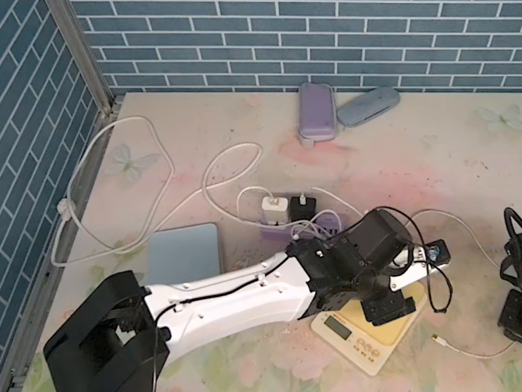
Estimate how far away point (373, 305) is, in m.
0.738
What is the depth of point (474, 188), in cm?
109.2
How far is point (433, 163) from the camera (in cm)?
112.3
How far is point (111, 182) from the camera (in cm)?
108.7
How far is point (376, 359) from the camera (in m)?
0.836
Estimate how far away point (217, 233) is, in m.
0.986
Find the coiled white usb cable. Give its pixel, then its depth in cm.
(271, 197), 92.5 cm
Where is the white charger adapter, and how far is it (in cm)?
(276, 209), 93.9 cm
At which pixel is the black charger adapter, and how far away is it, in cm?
(299, 211), 95.0 cm
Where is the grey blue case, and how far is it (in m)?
(376, 102), 1.198 m
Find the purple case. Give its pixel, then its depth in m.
(317, 113), 1.176 m
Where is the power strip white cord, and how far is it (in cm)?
(159, 216), 101.7 cm
